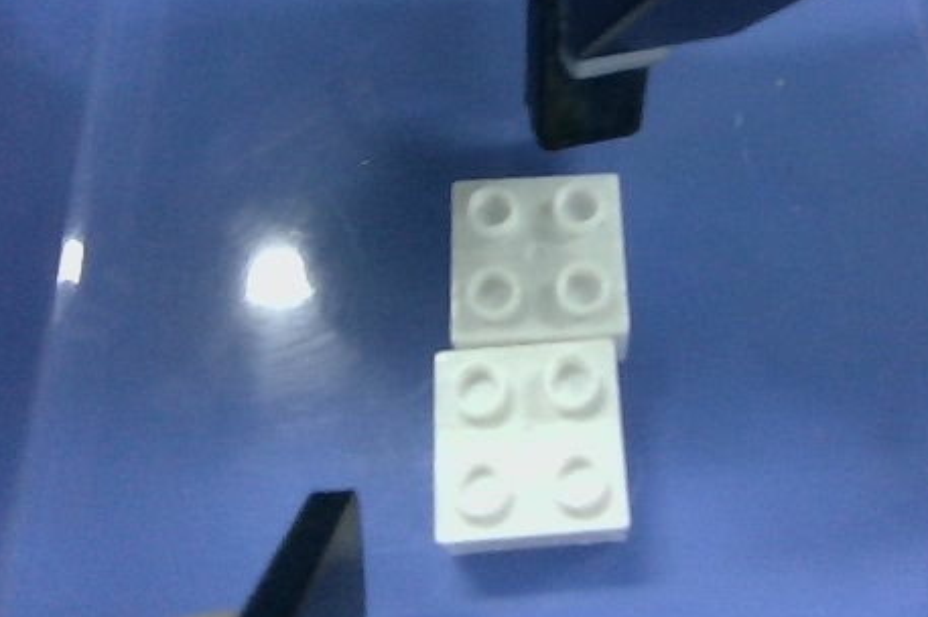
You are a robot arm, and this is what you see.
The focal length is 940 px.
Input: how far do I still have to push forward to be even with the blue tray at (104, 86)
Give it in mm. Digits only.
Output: 61
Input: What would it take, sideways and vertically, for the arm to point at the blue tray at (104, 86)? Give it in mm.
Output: left 120, up 71
